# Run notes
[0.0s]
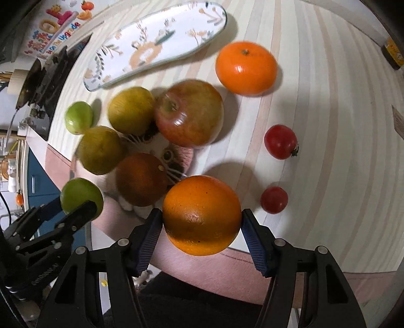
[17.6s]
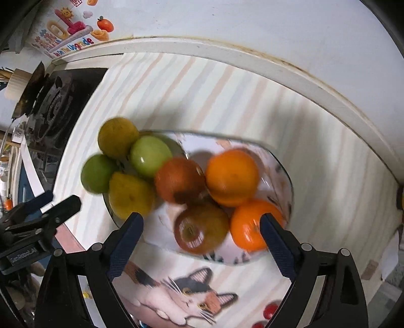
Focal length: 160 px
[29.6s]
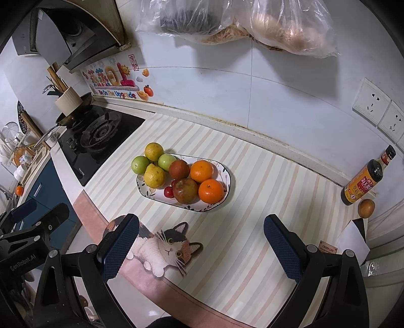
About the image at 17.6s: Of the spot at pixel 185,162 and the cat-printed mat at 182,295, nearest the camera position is the spot at pixel 185,162.
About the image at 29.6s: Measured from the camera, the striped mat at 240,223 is 36.1cm away.
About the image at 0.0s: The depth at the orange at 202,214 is 9.4cm.
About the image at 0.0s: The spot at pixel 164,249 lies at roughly 17.0cm from the camera.
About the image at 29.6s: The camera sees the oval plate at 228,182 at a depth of 39.7cm.
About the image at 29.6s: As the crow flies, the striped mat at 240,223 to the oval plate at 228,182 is 10.9cm.
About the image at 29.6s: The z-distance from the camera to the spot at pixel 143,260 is 33.3cm.
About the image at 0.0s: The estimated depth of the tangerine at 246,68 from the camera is 10.9cm.
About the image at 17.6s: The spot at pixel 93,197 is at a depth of 24.7cm.
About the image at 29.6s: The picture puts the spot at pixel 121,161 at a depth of 52.7cm.
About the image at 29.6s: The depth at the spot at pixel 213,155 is 48.3cm.
